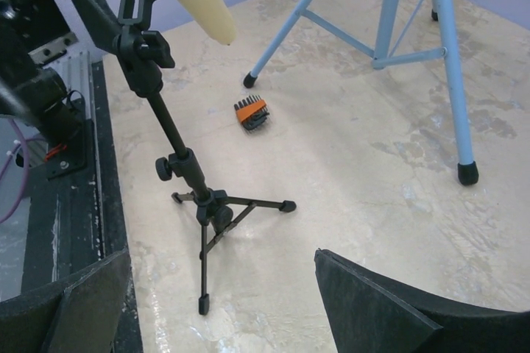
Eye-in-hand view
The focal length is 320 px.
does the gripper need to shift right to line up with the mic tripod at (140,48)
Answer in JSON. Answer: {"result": false}
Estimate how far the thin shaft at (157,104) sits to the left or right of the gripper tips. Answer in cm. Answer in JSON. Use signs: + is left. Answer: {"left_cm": 5}
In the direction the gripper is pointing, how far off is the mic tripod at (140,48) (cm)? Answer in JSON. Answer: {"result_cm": 12}
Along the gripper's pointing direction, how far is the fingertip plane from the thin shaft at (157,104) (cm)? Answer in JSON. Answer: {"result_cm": 13}
